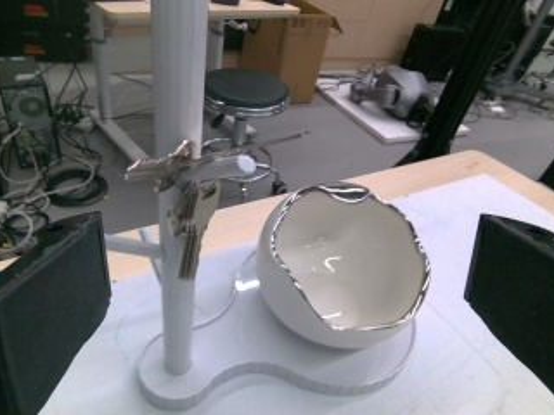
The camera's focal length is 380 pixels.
Pixel [392, 213] appears at a camera distance of 0.3 m.
The Euclidean distance from pixel [513, 156] to pixel [392, 213] measures 2.4 m.
Between pixel [374, 204] and pixel [513, 156], the object deeper in the scene is pixel [513, 156].
